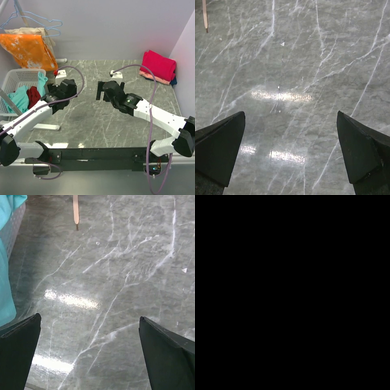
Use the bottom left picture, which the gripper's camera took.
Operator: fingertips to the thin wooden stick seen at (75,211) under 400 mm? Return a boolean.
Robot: True
